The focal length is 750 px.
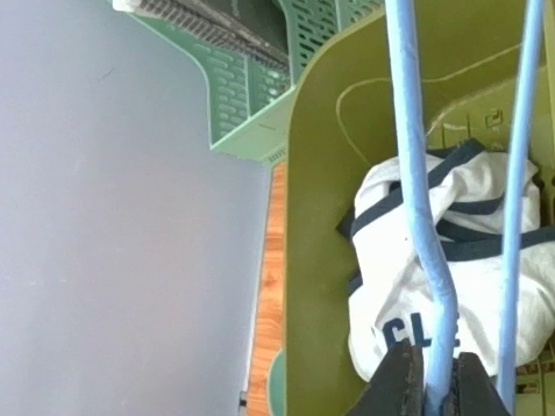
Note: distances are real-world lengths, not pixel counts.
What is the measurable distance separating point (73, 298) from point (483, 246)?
1.736 ft

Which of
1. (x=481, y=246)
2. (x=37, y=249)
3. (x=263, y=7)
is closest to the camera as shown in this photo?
(x=481, y=246)

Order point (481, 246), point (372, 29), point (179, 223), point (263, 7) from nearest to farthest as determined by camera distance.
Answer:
point (481, 246)
point (372, 29)
point (263, 7)
point (179, 223)

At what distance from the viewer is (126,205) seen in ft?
3.128

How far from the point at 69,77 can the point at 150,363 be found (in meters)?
0.345

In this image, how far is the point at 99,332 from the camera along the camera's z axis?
92.6cm

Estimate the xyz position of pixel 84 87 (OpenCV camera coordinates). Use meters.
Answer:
(-0.211, -0.134, 0.938)

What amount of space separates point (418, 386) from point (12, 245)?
825 millimetres

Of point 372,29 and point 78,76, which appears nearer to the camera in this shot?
point 372,29

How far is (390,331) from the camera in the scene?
54.3cm

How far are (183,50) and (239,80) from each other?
0.282 feet

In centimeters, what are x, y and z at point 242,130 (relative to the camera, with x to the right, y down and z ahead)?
(-3.4, -8.7, 89.7)

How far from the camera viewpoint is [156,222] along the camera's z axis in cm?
97.1

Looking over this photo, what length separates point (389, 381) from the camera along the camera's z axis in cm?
11.8

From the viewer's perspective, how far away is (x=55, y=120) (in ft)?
3.011

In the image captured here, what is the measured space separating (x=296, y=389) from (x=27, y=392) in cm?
40.0

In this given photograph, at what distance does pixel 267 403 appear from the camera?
3.004 ft

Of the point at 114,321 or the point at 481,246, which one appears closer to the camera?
the point at 481,246

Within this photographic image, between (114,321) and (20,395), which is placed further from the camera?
(114,321)

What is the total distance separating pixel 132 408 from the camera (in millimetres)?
940

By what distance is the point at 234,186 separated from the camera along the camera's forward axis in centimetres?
102.9

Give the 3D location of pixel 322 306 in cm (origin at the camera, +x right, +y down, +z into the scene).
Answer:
(4.0, 8.4, 64.0)

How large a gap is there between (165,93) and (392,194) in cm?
49.5
